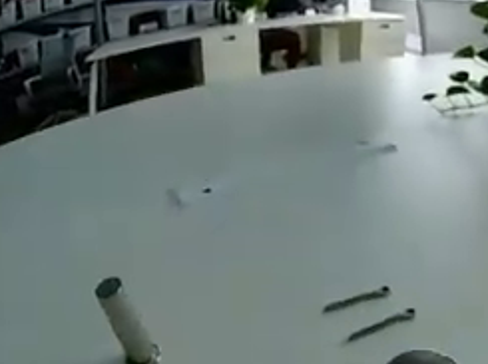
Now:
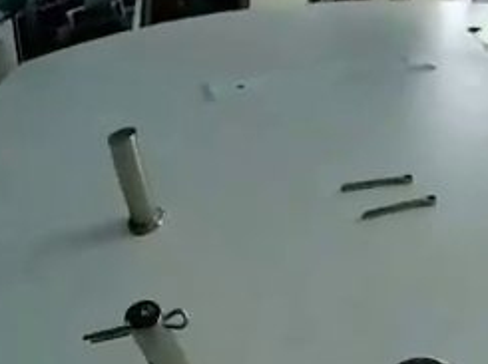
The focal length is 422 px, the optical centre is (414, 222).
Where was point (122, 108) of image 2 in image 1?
[94, 218]
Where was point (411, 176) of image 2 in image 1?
[388, 287]
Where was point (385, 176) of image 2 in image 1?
[363, 290]
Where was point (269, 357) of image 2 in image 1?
out of view
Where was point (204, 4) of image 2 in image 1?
[158, 69]
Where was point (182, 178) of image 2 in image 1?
[167, 305]
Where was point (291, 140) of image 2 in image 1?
[266, 254]
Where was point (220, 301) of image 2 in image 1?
out of view
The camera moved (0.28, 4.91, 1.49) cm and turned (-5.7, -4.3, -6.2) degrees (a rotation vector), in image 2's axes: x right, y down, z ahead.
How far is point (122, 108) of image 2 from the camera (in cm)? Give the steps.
In image 1: (94, 218)
Lens distortion: too large to triangulate
Depth: about 38.0 cm
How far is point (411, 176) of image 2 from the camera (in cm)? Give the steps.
In image 1: (388, 287)
Lens distortion: small
With the camera's turn undone = (388, 287) rotated by (5.7, 4.3, 6.2) degrees = (415, 243)
Shift in y = 243 - 176 = 67 px
Pixels from centre = 243 - 222 = 21 px
Depth = (focal length * move down - pixels from centre * move ahead) / shift = (422 * 4.91 - 21 * 1.49) / 67 = (2072.02 - 31.29) / 67 = 2040.73 / 67 = 30.5 cm
